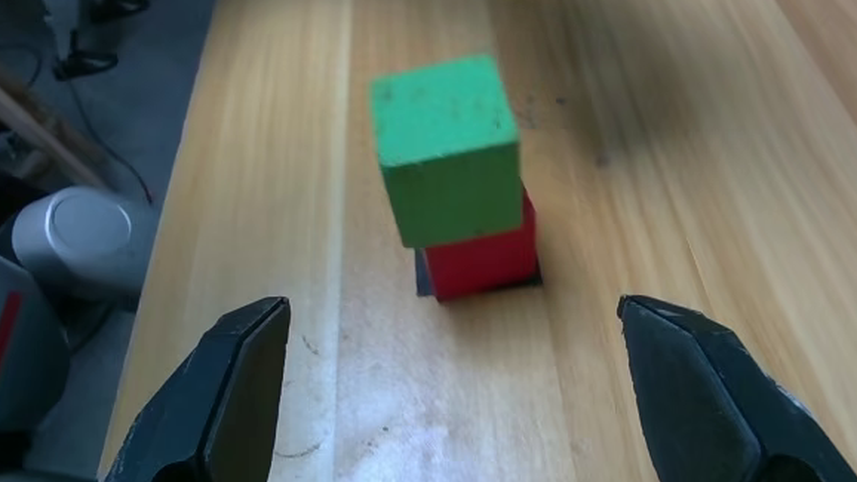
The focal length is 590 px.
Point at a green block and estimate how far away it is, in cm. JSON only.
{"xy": [447, 131], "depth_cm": 17.1}
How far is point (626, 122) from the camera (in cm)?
26.3
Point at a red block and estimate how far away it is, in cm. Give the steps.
Location: (501, 258)
Edge pixels: (433, 288), (533, 231)
Apparent size = √((533 - 433)² + (288 - 231)²) = 115 px
Physical size ≈ 4.3 cm
Distance from the camera = focal length × physical size / apparent size = 590 × 4.3 / 115 = 22.1 cm
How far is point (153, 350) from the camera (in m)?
0.239
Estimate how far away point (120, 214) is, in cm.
47.5
